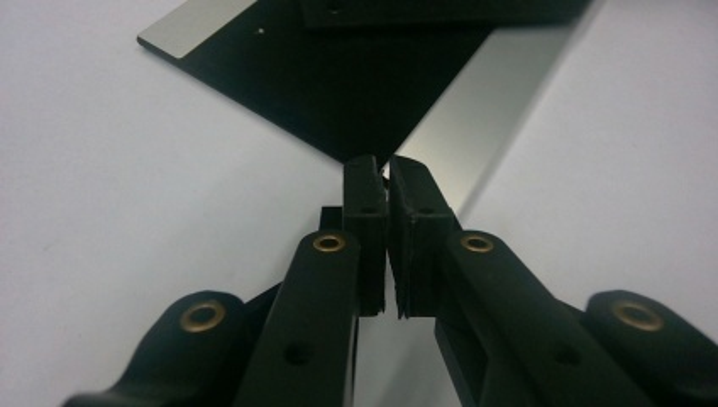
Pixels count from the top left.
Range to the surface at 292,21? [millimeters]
Somewhere near 172 mm.
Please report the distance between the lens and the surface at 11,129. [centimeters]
Estimated at 14.4 cm.
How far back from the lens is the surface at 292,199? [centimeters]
Somewhere near 12.7 cm.
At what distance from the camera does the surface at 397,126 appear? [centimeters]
It's roughly 13.8 cm from the lens.
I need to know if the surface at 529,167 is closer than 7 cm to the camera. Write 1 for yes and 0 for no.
0
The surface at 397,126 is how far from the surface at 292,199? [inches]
I get 1.9 in.
